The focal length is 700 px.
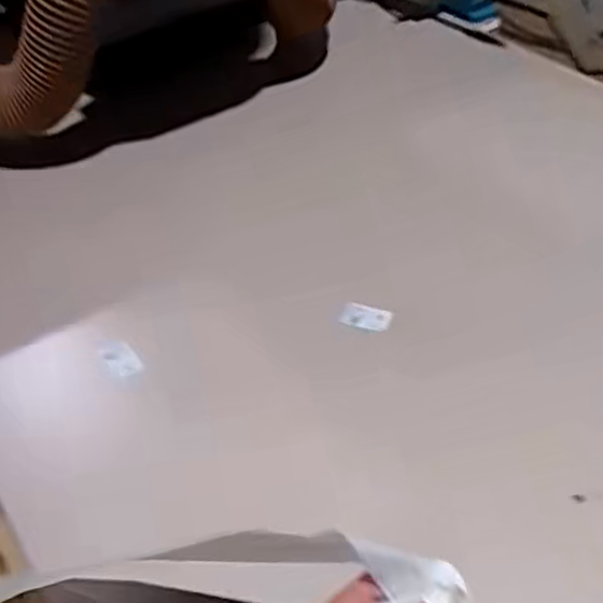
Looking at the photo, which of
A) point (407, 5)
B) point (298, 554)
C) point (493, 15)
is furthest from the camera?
point (493, 15)

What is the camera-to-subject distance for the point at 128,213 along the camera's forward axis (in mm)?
1313

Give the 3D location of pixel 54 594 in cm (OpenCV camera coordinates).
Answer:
(-23.9, 28.3, 63.5)

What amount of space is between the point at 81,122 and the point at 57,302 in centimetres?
35.8

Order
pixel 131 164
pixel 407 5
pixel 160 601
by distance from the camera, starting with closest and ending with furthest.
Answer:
pixel 160 601
pixel 131 164
pixel 407 5

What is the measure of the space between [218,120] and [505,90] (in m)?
0.501

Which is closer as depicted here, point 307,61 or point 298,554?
point 298,554

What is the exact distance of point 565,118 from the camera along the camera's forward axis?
1235mm

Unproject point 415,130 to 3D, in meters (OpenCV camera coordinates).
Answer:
(0.193, -0.291, 1.267)

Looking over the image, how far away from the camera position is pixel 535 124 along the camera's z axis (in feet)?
4.055

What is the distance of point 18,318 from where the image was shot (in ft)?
4.617

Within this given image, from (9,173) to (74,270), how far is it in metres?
0.234

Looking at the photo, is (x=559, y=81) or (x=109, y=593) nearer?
(x=109, y=593)

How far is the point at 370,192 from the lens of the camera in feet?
4.078

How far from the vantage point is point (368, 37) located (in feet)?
5.102

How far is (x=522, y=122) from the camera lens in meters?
1.243

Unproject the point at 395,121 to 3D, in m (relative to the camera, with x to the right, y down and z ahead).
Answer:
(0.161, -0.312, 1.281)

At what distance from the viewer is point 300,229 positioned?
1.289 m

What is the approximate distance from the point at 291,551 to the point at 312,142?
34.46 inches

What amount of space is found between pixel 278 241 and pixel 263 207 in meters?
0.075

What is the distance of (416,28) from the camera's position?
1.535 m

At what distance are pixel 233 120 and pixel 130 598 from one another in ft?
2.922
